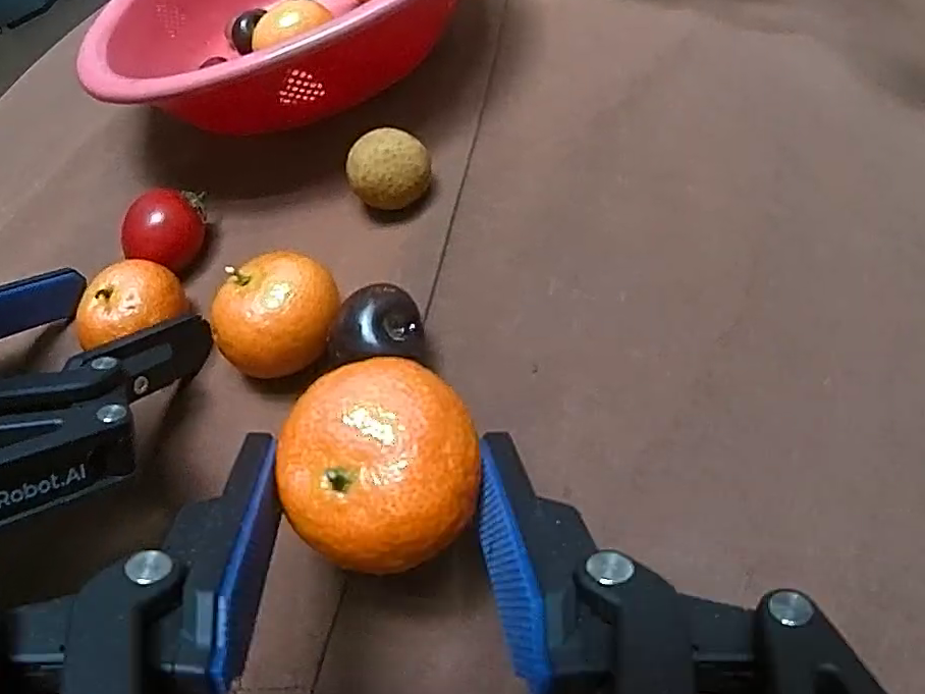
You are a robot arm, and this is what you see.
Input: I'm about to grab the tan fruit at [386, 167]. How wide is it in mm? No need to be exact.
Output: Looks like 27 millimeters.
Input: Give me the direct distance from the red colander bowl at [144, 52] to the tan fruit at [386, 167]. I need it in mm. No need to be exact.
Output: I'd say 163 millimeters.
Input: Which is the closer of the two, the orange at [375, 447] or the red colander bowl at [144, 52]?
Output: The orange is closest.
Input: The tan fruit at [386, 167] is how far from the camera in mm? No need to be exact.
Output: The camera is 197 millimeters from the tan fruit at [386, 167].
